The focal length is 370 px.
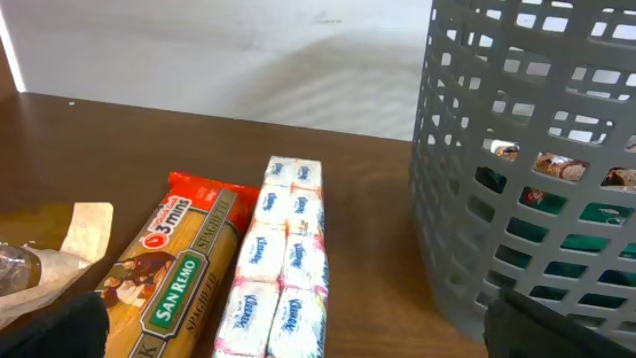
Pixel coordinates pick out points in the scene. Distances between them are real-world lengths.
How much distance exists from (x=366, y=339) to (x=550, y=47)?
22.5cm

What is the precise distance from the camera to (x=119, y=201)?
15.68 inches

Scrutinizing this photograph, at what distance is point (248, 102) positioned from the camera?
614mm

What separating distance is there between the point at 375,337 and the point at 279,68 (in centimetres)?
43.0

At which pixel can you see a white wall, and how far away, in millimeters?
(227,41), 568 millimeters

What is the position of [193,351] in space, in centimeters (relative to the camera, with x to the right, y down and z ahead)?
(-8.5, 11.7, 24.8)

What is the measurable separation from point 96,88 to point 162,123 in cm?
15.5

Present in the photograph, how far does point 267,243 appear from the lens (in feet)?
0.849

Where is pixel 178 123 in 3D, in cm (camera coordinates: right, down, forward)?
(-22.4, -8.9, 58.8)

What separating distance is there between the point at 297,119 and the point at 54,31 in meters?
0.416

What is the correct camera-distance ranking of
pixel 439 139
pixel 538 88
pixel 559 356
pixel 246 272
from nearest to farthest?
pixel 559 356
pixel 538 88
pixel 246 272
pixel 439 139

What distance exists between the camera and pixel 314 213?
0.958 ft

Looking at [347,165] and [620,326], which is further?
[347,165]

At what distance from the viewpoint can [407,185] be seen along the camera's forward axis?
0.492 m

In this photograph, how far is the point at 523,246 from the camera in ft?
0.763

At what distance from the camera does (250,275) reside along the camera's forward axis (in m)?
0.233

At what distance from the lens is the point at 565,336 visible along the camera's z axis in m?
0.071

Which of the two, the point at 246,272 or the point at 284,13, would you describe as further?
the point at 284,13
